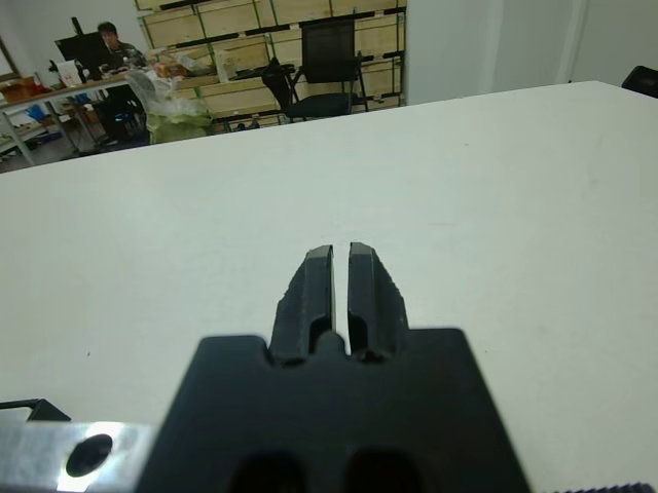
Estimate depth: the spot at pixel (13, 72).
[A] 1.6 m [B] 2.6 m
B

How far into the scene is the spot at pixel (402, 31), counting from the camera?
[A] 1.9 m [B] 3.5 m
A

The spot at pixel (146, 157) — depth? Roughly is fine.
0.5 m

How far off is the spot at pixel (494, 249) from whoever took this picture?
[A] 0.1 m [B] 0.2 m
B

